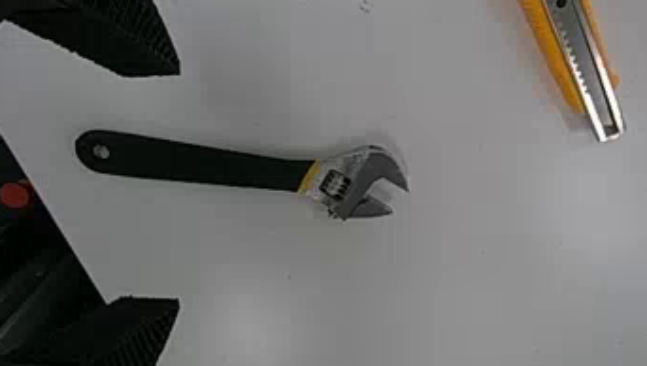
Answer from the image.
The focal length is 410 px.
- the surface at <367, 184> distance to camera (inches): 9.8
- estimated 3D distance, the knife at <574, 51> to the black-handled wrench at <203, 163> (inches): 8.8
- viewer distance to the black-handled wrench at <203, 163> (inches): 9.3
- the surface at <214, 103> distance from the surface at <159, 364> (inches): 7.6
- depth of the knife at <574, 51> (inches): 9.1
